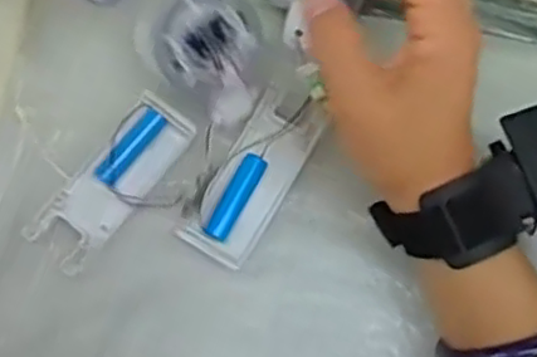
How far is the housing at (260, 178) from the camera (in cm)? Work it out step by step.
Edges: (311, 94), (206, 256)
Real size ≈ 10.7 cm
Apparent size = √((311 − 206)² + (256 − 94)²) = 193 px
Focal length ≈ 770 px
Distance = focal length × real size / apparent size = 770 × 10.7 / 193 = 42.7 cm
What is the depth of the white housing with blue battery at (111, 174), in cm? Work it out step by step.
Edges: (191, 123), (62, 268)
Real size ≈ 10.8 cm
Apparent size = √((191 − 62)² + (268 − 123)²) = 194 px
Distance = focal length × real size / apparent size = 770 × 10.8 / 194 = 42.9 cm
